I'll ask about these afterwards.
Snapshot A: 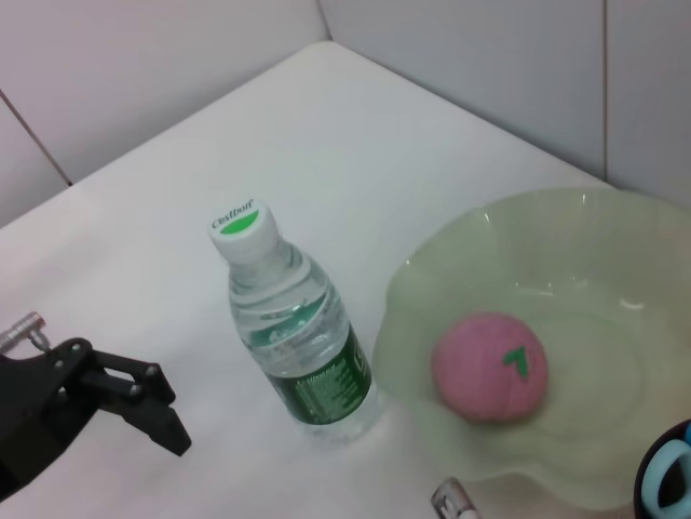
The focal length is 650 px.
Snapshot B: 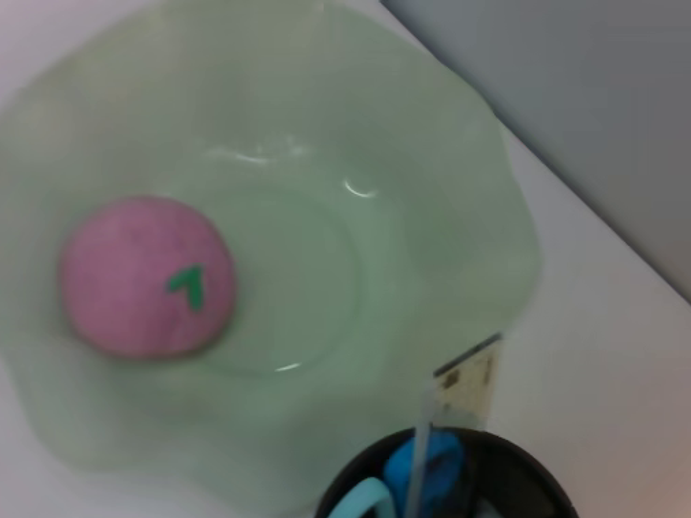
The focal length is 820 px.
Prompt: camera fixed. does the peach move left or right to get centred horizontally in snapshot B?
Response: right

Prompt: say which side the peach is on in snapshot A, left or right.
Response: right

